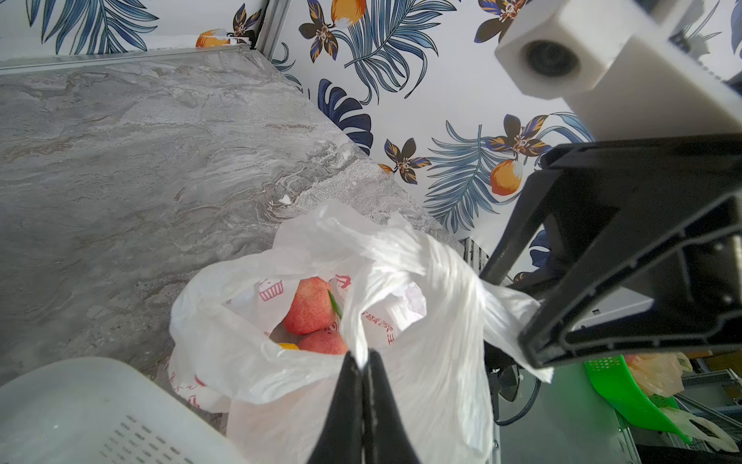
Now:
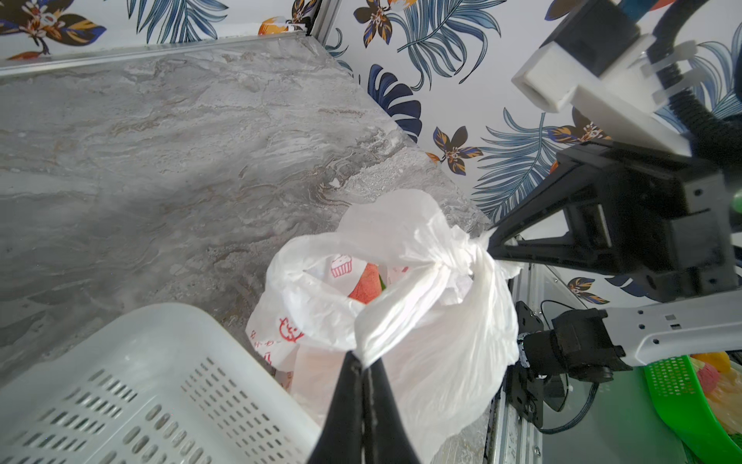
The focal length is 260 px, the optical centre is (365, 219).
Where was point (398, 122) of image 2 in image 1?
[349, 135]
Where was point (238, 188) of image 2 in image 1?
[173, 212]
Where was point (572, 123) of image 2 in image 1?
[504, 133]
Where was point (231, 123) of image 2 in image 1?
[164, 142]
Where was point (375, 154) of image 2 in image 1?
[327, 167]
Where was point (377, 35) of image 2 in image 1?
[323, 51]
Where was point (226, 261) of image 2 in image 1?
[160, 295]
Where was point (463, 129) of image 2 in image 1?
[411, 141]
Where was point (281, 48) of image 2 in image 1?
[223, 62]
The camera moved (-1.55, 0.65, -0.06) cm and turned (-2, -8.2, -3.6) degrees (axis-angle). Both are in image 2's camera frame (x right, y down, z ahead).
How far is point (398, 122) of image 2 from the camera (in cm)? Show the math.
In image 1: (349, 135)
Lens distortion: small
With the camera's turn undone = (349, 135) rotated by (2, 8.2, 3.6) degrees = (392, 125)
Shift in x = 392 − 398 = -6 px, too small to triangulate
Depth by eye ≈ 70.7 cm
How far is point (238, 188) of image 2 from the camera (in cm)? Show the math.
In image 1: (173, 212)
Lens distortion: small
With the camera's turn undone = (173, 212) rotated by (2, 8.2, 3.6) degrees = (226, 194)
Shift in x = 226 − 238 = -12 px
Pixels from centre = 226 − 365 = -139 px
Depth = (focal length × move right − pixels from centre × move ahead) ÷ shift = (260 × (-1.55) − (-139) × (-0.06)) ÷ (-12) = (-403 − 8.34) ÷ (-12) = -411.34 ÷ (-12) = 34.3 cm
